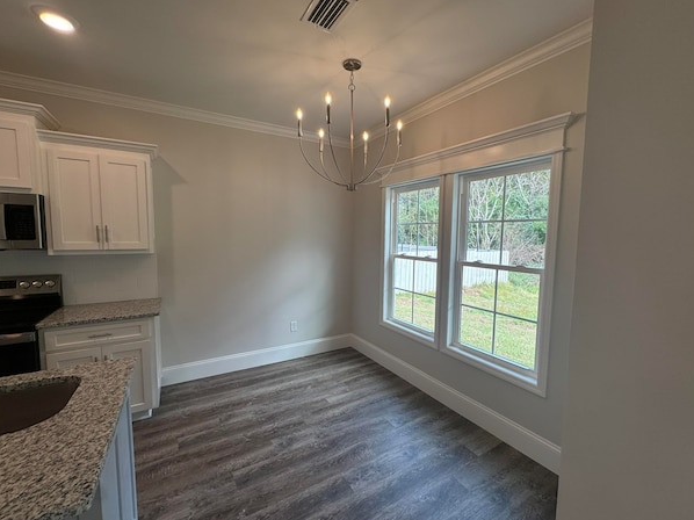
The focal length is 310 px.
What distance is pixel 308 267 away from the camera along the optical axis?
3860 mm

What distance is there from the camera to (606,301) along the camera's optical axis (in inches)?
31.1

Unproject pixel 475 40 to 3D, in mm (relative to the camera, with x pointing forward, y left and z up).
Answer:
(1950, -814, 1396)

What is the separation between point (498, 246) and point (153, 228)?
2.96 metres

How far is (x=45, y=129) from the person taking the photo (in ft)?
7.93

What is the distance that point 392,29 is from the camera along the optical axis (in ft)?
6.11

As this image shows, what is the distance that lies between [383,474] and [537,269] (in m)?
1.73

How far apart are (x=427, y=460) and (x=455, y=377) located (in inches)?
31.2

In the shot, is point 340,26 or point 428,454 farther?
point 428,454

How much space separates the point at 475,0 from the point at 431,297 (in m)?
2.29

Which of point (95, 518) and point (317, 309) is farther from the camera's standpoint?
point (317, 309)

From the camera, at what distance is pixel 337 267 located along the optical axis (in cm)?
409

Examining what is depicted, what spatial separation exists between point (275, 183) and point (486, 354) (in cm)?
277

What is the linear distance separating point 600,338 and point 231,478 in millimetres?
2180

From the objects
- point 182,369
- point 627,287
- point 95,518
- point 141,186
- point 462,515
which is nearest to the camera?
point 627,287

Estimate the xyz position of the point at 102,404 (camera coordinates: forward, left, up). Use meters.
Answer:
(1.09, 0.86, -0.51)

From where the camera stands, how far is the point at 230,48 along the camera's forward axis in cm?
206

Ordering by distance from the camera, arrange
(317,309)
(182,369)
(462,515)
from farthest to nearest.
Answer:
(317,309) → (182,369) → (462,515)

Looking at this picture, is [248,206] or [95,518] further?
[248,206]

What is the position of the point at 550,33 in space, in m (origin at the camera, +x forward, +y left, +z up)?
(1.87, -1.24, 1.38)

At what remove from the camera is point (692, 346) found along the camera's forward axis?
2.17ft

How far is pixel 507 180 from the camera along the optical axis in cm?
235

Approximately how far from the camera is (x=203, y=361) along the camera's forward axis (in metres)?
3.29
